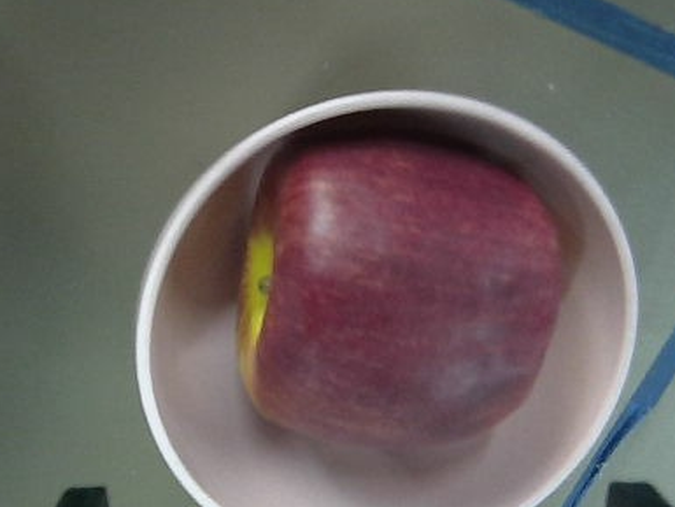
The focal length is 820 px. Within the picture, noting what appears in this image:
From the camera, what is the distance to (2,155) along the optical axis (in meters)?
0.218

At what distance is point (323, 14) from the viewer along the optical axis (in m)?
0.219

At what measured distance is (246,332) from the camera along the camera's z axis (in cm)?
19.7

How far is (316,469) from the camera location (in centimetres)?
22.9

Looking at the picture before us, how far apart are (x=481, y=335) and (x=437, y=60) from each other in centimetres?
8.1

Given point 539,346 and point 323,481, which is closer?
point 539,346

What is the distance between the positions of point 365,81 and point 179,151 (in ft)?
0.177

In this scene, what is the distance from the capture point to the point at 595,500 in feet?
0.949

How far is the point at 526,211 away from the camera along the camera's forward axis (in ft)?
0.639

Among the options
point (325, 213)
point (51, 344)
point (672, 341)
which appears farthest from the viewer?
point (672, 341)

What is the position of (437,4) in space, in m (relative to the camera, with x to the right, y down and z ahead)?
(0.026, -0.065, 0.223)

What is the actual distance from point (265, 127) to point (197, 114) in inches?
0.74

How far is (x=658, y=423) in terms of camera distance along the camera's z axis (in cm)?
28.1

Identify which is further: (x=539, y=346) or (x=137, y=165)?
(x=137, y=165)

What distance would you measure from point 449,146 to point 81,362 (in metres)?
0.126

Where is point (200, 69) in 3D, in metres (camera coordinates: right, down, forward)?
(-0.036, -0.048, 0.219)

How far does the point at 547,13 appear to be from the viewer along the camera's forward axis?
228mm

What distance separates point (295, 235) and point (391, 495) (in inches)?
3.48

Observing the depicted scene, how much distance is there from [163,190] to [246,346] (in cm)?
5.8

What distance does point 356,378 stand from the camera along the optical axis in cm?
18.7

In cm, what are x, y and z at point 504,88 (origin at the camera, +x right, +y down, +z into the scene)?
(4.6, -4.5, 23.4)

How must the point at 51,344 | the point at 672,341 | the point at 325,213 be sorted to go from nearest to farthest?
the point at 325,213, the point at 51,344, the point at 672,341

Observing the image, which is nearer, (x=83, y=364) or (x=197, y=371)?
(x=197, y=371)
